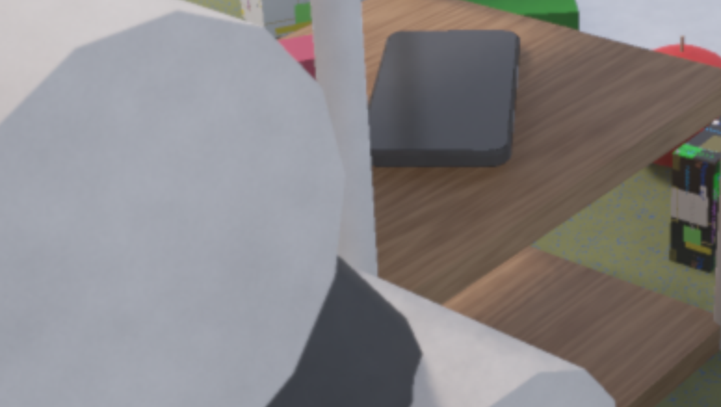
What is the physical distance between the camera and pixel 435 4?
0.869m

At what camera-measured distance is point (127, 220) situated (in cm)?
30.9

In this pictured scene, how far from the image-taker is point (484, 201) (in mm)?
667

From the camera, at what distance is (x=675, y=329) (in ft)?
2.712

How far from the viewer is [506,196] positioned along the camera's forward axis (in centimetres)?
67.0

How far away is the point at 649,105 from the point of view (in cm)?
74.1

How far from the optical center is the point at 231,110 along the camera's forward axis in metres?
0.320

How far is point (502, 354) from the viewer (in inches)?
17.51
